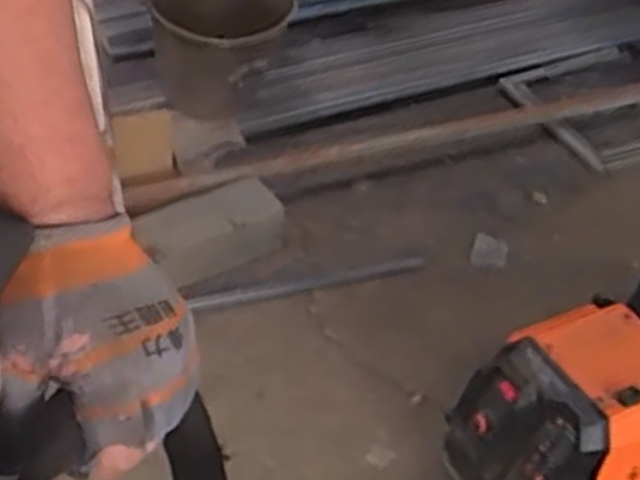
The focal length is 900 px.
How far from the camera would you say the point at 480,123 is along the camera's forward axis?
2345mm

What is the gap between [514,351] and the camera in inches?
50.42

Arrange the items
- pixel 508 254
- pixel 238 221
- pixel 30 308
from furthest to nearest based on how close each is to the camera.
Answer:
1. pixel 508 254
2. pixel 238 221
3. pixel 30 308

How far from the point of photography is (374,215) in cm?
204.5

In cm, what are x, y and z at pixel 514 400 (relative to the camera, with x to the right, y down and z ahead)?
(26.3, 22.2, 128.1)

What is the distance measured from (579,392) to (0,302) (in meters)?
0.976

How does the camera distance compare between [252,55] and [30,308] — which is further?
[252,55]

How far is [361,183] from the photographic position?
2085 mm

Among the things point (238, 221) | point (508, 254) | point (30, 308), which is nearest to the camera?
point (30, 308)

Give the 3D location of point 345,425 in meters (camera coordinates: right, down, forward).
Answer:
(0.042, 0.330, 1.613)

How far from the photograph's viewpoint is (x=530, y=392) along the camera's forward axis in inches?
49.42

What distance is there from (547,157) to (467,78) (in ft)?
1.272

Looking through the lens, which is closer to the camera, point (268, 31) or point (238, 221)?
point (238, 221)

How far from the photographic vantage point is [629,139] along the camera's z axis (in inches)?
90.26

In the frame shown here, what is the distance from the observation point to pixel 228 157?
1954 millimetres

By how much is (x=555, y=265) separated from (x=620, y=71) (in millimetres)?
824

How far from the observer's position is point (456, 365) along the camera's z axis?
175.3 centimetres

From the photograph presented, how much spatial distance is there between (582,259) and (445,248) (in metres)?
0.275

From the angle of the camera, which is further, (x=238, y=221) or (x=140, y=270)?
(x=238, y=221)

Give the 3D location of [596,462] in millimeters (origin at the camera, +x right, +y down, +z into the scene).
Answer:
(364, 298, 1249)

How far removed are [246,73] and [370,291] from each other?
1.789ft

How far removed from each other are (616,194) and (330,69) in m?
0.827

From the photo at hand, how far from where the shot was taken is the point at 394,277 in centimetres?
194.1
